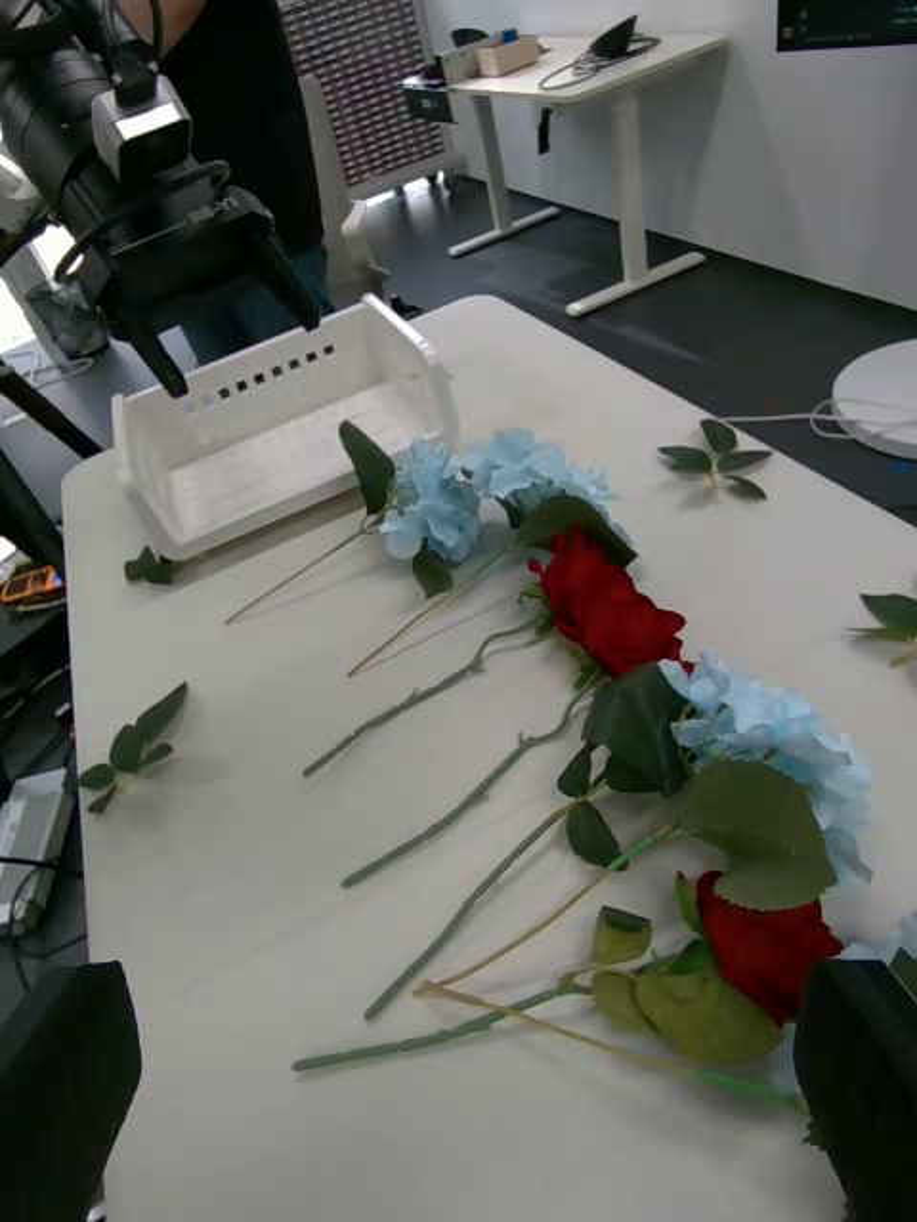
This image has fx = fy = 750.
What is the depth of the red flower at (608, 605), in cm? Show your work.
True size ≈ 6.3 cm
Edges: (577, 642), (631, 580)
Size in the image = √((631 - 577)² + (642 - 580)²) = 82 px
Distance from the camera = focal length · true size / size in the image = 750 · 6.3 / 82 = 57.6 cm
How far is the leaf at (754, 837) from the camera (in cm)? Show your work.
True size ≈ 7.2 cm
Edges: (728, 763), (779, 909)
Size in the image = √((779 - 728)² + (909 - 763)²) = 155 px
Distance from the camera = focal length · true size / size in the image = 750 · 7.2 / 155 = 34.8 cm
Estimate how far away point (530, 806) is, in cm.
52.3
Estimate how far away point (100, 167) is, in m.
0.430
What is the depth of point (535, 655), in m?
0.625
